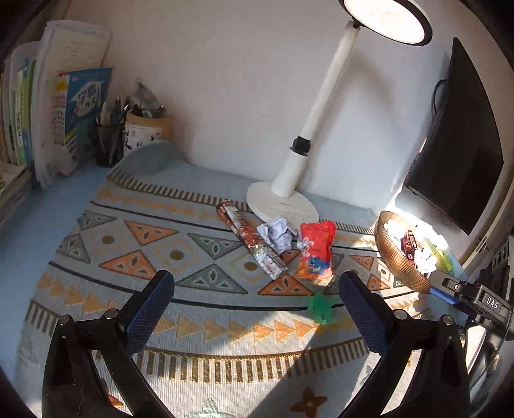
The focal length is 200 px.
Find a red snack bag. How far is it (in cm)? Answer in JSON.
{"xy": [314, 237], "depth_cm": 26.4}
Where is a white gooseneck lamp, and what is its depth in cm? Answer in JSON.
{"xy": [270, 202], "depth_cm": 37.6}
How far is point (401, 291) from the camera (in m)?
0.306
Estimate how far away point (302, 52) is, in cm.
29.3
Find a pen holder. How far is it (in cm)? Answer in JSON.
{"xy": [108, 144], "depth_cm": 30.7}
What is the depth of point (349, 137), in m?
0.417
